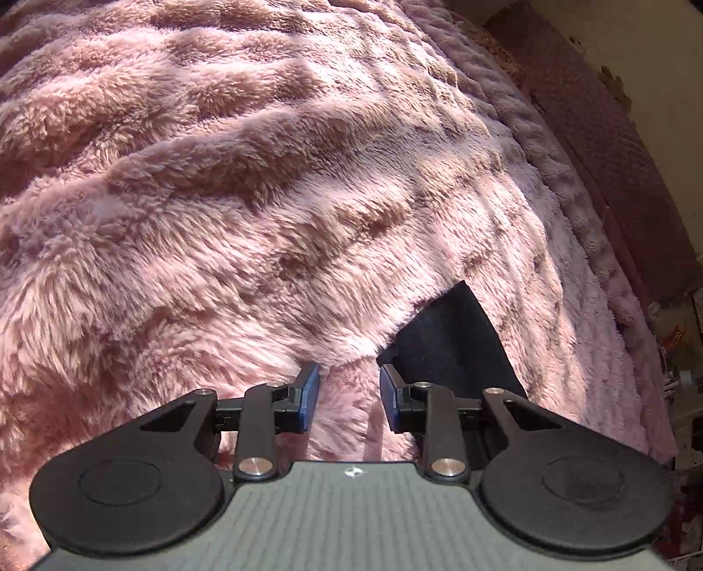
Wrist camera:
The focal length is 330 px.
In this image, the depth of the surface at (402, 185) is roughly 24.9 centimetres.
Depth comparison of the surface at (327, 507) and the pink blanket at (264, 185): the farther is the pink blanket at (264, 185).
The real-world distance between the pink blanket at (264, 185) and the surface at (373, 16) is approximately 48.1 centimetres.
